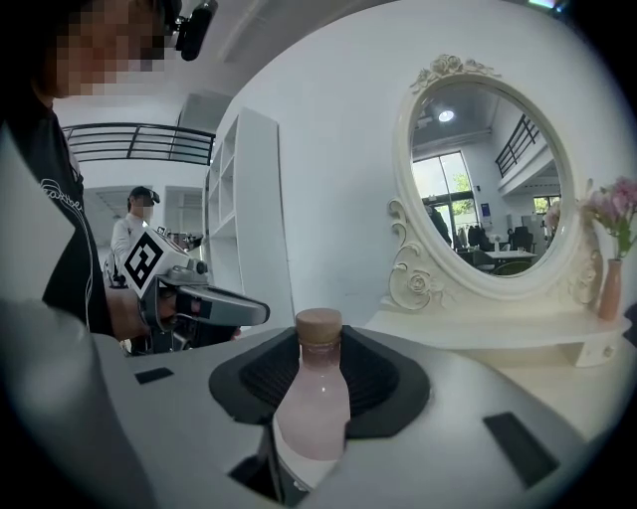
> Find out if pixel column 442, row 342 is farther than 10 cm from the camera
Yes
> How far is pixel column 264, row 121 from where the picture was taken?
69.5 cm
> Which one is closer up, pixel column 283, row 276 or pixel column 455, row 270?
Pixel column 455, row 270
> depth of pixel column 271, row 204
72.7 cm
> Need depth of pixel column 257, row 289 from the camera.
64.4 cm
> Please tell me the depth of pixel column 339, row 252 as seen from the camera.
56.9 cm
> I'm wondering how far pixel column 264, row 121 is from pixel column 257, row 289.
95.0 cm
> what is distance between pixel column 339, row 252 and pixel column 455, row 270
37.8 cm
